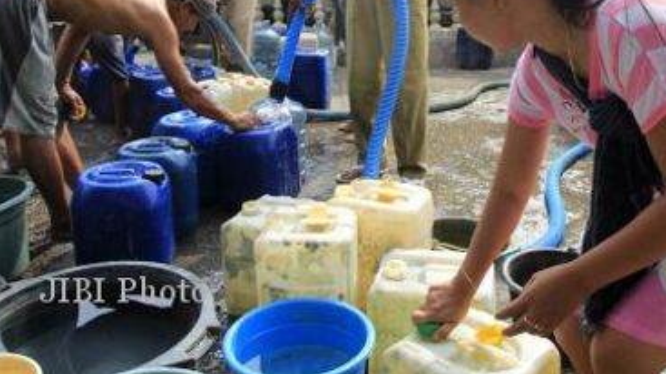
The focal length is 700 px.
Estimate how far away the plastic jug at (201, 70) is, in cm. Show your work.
Edges: (187, 68), (215, 68)
Real span ≈ 20.8 cm
Apparent span = 215 − 187 = 28 px
Depth = focal length × real span ÷ apparent span = 700 × 20.8 ÷ 28 = 520.0 cm
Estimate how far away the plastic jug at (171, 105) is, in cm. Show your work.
Edges: (151, 120), (185, 105)
Real span ≈ 24.5 cm
Apparent span = √((185 − 151)² + (120 − 105)²) = 37 px
Depth = focal length × real span ÷ apparent span = 700 × 24.5 ÷ 37 = 463.5 cm
